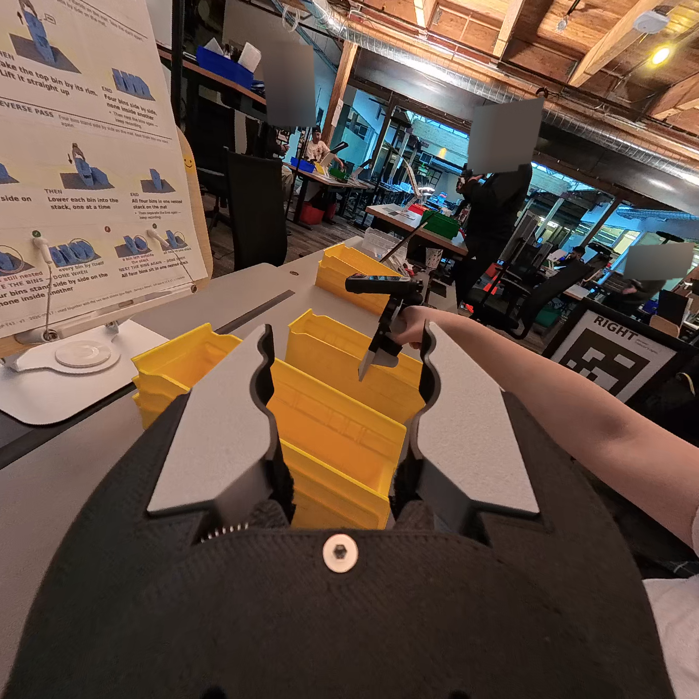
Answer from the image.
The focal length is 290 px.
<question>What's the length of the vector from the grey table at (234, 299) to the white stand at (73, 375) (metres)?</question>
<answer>~0.385 metres</answer>
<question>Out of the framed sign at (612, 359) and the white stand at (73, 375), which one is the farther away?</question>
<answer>the framed sign</answer>
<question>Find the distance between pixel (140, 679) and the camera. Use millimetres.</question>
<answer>~38 millimetres</answer>
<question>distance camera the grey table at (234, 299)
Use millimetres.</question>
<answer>~747 millimetres</answer>
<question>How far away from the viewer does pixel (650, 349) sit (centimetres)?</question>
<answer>~69.3 centimetres</answer>
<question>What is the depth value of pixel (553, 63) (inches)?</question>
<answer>~175.0 inches</answer>
